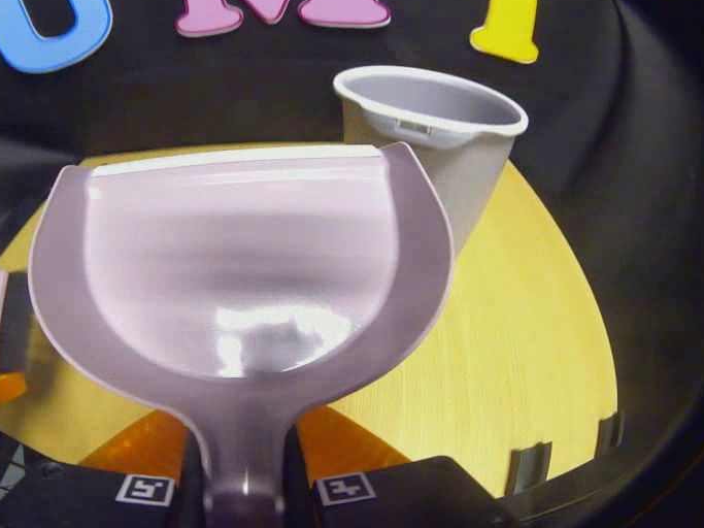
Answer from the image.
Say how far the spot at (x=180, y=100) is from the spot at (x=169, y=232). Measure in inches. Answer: 21.7in
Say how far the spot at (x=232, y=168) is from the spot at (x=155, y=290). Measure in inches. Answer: 3.3in
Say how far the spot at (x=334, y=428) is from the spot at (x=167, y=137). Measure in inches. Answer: 28.4in
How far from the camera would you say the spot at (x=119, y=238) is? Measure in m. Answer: 0.138m
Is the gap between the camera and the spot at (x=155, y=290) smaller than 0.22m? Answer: yes
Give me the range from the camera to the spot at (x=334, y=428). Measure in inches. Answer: 4.2in
